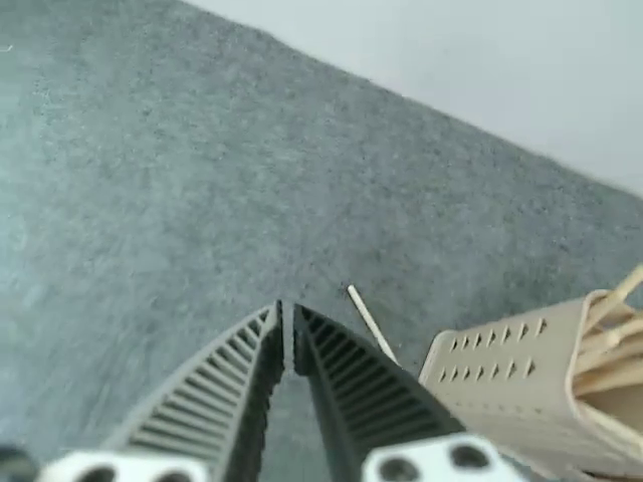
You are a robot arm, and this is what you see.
Need depth of the spot at pixel 363,417 from the camera. Give it in centimeters. Digits only.
Answer:
8.7
Depth reading at the spot at pixel 395,66, in centimeters? Digits only.
Answer:
43.1
The basket seen at 512,382 or the spot at pixel 459,290: which one is farther away from the camera?
Answer:
spot at pixel 459,290
How far apart are the basket seen at 512,382 and the spot at pixel 459,290 in real space, point to point, in centimeters? Digits only.
Answer:
14.9
How far is the spot at pixel 183,441 from where the picture was taken, in centimeters? Digits only.
Answer:
8.1
